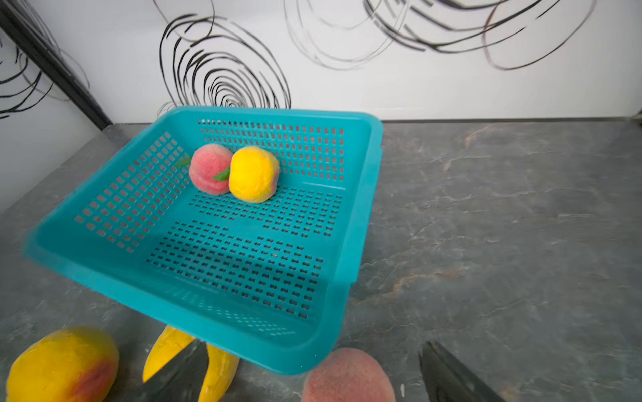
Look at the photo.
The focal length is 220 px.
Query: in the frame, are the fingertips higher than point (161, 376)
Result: Yes
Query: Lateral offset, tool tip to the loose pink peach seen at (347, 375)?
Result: Right 2 cm
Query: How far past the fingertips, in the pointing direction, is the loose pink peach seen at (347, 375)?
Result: Approximately 3 cm
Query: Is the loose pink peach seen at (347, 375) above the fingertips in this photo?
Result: No
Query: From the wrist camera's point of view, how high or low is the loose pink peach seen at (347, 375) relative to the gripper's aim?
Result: Down 9 cm
